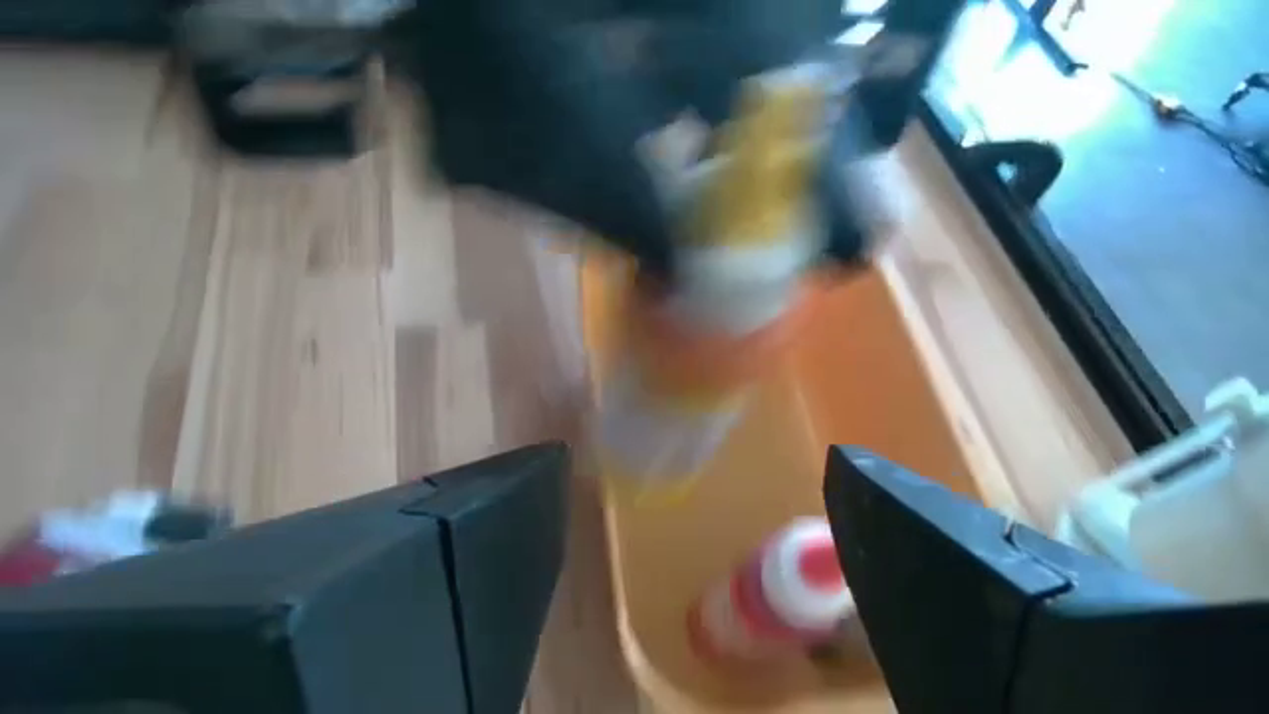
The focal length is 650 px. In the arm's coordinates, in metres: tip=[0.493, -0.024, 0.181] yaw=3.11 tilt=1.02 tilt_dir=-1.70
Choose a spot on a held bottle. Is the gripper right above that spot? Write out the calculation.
Held bottle: pixel (744, 179)
Spot straight below the gripper: (603, 685)
Error right in the image ≈ -0.001 m
Error up in the image ≈ 0.028 m
Image right, in the arm's axes = (cos(yaw), sin(yaw)) = (cos(3.11), sin(3.11)) = (-1.000, 0.032)
Image up, in the arm's axes = (-sin(yaw), cos(yaw)) = (-0.032, -1.000)
Move = error right × image right + error up × image up = -0.001 × (-1.000, 0.032) + 0.028 × (-0.032, -1.000) = (0.000, -0.028) m
New position = tip + move = (0.493, -0.024) + (0.000, -0.028) = (0.493, -0.052) m
Length of the move = √(0.000² + (-0.028)²) = 0.028 m
Lined up (within 0.02 m)? 0.028 ≥ 0.02, so no
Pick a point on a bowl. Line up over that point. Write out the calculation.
Bowl: pixel (873, 397)
Spot straight below the gripper: (603, 685)
Error right in the image ≈ 0.122 m
Error up in the image ≈ 0.122 m
Image right, in the arm's axes = (cos(yaw), sin(yaw)) = (cos(3.11), sin(3.11)) = (-1.000, 0.032)
Image up, in the arm's axes = (-sin(yaw), cos(yaw)) = (-0.032, -1.000)
Move = error right × image right + error up × image up = 0.122 × (-1.000, 0.032) + 0.122 × (-0.032, -1.000) = (-0.126, -0.118) m
New position = tip + move = (0.493, -0.024) + (-0.126, -0.118) = (0.367, -0.142) m
Length of the move = √((-0.126)² + (-0.118)²) = 0.173 m
Already lined up (within 0.02 m)? 0.173 ≥ 0.02, so no
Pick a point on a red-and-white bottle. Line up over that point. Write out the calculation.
Red-and-white bottle: pixel (794, 576)
Spot straight below the gripper: (603, 685)
Error right in the image ≈ 0.049 m
Error up in the image ≈ 0.015 m
Image right, in the arm's axes = (cos(yaw), sin(yaw)) = (cos(3.11), sin(3.11)) = (-1.000, 0.032)
Image up, in the arm's axes = (-sin(yaw), cos(yaw)) = (-0.032, -1.000)
Move = error right × image right + error up × image up = 0.049 × (-1.000, 0.032) + 0.015 × (-0.032, -1.000) = (-0.049, -0.013) m
New position = tip + move = (0.493, -0.024) + (-0.049, -0.013) = (0.444, -0.037) m
Length of the move = √((-0.049)² + (-0.013)²) = 0.051 m
Already lined up (within 0.02 m)? 0.051 ≥ 0.02, so no
